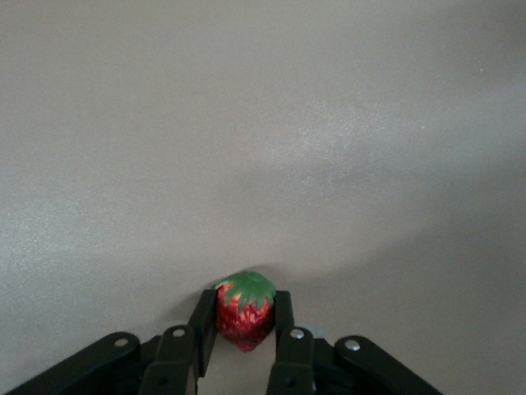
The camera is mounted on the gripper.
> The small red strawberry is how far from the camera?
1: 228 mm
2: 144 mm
2
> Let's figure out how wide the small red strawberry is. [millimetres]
26 mm.
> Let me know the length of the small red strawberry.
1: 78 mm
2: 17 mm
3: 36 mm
3
